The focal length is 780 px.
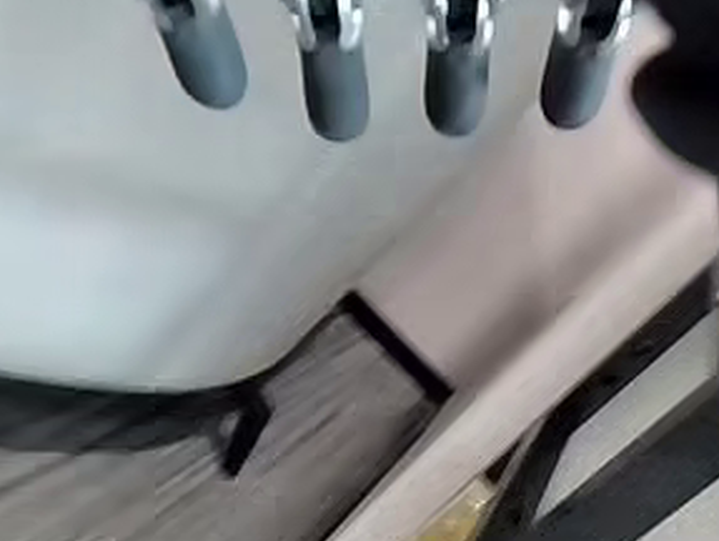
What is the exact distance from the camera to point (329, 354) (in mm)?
1216

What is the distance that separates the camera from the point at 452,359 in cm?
133.1

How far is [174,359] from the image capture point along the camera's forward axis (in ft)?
2.385

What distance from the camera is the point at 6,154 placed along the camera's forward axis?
1.763ft

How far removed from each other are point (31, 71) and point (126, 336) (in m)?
0.250

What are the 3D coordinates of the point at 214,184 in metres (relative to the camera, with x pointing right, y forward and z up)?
(-0.107, 0.598, 0.062)

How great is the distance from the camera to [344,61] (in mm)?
171

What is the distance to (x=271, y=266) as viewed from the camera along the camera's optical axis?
686 mm

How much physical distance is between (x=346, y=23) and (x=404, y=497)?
60.1 centimetres

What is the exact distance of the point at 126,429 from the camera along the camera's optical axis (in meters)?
0.879

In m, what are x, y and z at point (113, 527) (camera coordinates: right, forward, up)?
(-0.251, 0.782, -0.263)

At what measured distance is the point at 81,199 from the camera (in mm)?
573

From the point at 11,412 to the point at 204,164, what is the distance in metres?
0.405

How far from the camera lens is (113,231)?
599 mm

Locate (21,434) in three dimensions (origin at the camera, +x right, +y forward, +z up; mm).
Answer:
(-345, 801, -170)

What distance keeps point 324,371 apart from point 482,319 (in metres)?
0.294
